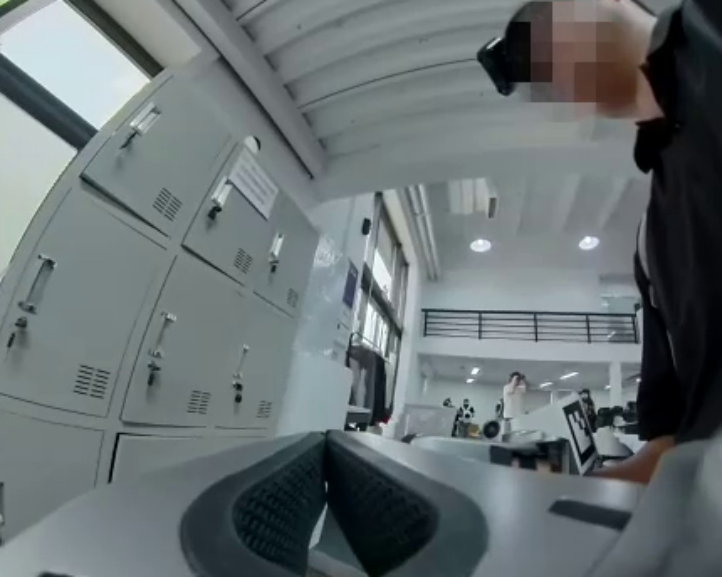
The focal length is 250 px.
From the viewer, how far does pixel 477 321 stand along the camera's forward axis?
6.112 metres

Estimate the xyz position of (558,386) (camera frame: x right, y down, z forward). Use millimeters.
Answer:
(5343, 2449, 5706)

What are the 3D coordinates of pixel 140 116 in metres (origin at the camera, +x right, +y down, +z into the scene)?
(-0.510, -0.440, 0.420)

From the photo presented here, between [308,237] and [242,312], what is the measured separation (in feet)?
1.670

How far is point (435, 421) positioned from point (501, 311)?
17.318ft

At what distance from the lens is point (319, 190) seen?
204.8cm

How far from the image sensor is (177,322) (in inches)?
20.91

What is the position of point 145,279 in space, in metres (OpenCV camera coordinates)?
(-0.491, -0.033, 0.462)

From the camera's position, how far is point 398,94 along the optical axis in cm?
150.0

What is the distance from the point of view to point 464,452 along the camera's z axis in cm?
13.6

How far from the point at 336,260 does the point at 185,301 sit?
106.5 centimetres

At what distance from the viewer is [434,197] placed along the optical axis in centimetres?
524.8

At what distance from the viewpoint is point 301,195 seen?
1873 millimetres

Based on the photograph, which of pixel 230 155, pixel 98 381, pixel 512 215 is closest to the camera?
pixel 98 381

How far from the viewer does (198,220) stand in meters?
0.607

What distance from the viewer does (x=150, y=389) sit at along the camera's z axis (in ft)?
1.446

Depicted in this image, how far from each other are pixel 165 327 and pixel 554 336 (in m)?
7.668

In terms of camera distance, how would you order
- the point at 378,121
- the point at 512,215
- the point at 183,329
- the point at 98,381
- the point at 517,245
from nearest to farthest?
the point at 98,381
the point at 183,329
the point at 378,121
the point at 512,215
the point at 517,245

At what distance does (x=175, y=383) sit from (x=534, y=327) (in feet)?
23.957

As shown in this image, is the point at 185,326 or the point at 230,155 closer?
the point at 185,326

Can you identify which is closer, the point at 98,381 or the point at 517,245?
the point at 98,381

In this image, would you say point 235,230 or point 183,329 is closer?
point 183,329

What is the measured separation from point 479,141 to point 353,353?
2.130m
